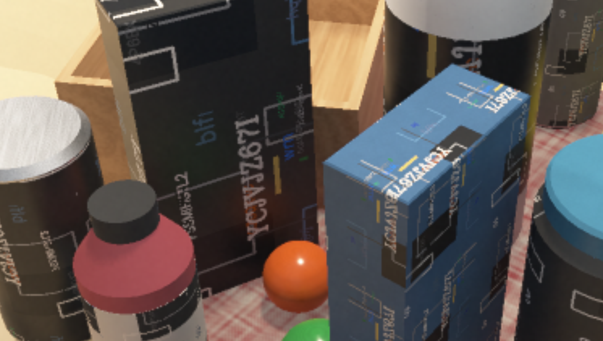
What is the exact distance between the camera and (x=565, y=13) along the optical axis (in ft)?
1.963

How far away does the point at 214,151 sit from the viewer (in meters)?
0.494

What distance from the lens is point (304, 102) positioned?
0.501 metres

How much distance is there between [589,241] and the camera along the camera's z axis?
1.248 feet

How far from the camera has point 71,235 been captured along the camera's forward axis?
1.588 feet
